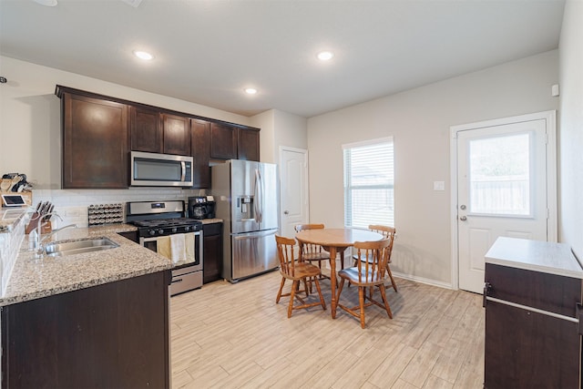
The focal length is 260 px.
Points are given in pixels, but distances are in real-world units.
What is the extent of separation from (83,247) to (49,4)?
1.89 meters

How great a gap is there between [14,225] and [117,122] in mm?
2177

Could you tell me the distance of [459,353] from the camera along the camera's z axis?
201 centimetres

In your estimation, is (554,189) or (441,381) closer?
(441,381)

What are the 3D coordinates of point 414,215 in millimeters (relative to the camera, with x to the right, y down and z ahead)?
(1726, 293, 3609)

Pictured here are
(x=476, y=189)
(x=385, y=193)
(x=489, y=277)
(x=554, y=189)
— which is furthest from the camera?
(x=385, y=193)

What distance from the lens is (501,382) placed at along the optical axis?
1.52 metres

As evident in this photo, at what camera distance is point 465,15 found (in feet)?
6.89

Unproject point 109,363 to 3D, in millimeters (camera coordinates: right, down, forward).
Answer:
(-877, 818, 1246)

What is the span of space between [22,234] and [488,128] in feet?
14.7

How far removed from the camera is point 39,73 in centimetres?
282

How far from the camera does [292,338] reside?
2262 millimetres

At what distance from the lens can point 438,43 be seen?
2.49m

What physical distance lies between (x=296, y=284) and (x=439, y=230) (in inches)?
79.6

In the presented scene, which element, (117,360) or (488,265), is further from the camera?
(488,265)

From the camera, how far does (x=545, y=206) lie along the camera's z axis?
2.67 meters

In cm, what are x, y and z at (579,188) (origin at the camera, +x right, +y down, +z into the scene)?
(167, -4, 150)

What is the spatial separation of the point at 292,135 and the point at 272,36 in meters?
2.33

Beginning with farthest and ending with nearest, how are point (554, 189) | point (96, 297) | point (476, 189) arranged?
point (476, 189)
point (554, 189)
point (96, 297)

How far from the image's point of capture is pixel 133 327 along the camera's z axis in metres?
1.32

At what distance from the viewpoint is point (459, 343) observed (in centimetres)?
214

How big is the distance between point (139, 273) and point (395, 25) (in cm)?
266
